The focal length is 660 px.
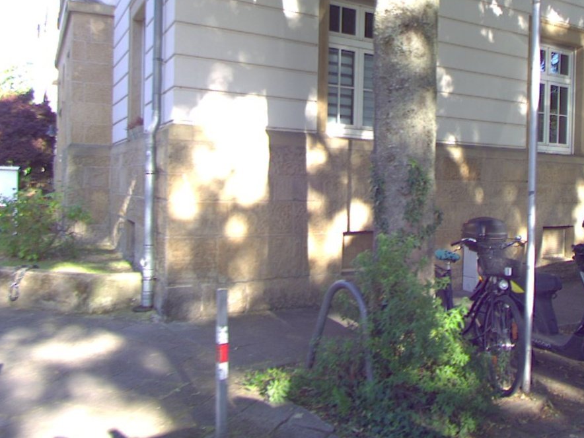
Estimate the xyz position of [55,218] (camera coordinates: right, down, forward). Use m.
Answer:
(-3.38, -0.01, 9.61)

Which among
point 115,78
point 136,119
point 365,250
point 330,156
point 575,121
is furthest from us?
point 115,78

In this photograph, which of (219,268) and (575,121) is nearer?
(219,268)

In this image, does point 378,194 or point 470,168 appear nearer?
point 378,194

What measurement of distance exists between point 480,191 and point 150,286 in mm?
4709

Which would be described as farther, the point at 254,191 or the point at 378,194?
the point at 254,191

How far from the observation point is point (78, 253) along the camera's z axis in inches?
384

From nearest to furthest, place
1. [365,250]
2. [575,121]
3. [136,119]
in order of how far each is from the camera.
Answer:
[365,250]
[136,119]
[575,121]

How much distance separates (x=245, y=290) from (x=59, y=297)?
2026 millimetres

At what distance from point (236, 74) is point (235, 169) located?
1.00 meters

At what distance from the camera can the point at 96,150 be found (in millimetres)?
11473

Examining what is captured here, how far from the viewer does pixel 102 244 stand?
11.2 m

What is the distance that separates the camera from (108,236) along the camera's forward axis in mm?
11623

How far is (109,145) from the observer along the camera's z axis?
11586 mm

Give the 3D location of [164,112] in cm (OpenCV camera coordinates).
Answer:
(-142, -114, 735)

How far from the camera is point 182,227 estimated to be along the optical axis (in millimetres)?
6892

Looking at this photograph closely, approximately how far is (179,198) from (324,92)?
2.19m

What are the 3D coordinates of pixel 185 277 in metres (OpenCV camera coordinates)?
(-1.10, 0.58, 6.94)

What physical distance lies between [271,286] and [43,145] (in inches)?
573

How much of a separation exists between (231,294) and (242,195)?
1036 millimetres

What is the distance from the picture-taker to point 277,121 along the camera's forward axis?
7.46 meters

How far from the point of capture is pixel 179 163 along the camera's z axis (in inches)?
269

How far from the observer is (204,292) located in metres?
7.06
